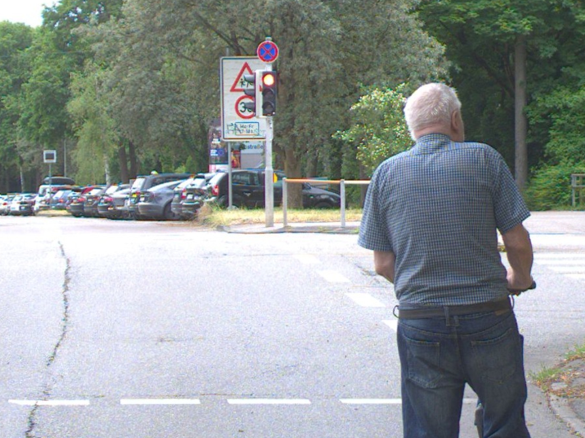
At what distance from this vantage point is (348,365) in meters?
17.0

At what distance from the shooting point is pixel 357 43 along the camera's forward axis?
5522cm

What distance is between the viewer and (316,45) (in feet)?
168

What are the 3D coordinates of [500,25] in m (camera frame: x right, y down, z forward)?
(5.63, -5.23, 60.43)

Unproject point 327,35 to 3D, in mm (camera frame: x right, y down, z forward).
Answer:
(786, -4156, 51072)

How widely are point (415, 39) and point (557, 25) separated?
388 inches

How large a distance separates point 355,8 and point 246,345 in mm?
34474

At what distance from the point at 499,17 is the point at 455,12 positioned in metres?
1.61

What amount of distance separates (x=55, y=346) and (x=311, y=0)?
33000mm

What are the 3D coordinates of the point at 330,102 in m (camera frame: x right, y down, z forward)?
(0.89, -2.74, 52.80)

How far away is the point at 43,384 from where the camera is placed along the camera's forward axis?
1543 cm

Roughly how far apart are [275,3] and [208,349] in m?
33.7

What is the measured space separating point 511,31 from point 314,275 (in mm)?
35272

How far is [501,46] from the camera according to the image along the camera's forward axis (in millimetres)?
65330

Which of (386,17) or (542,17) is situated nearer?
(386,17)

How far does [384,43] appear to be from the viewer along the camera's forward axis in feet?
176

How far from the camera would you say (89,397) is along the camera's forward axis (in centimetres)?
1466

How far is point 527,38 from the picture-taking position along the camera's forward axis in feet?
198

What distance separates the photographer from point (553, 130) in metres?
61.6
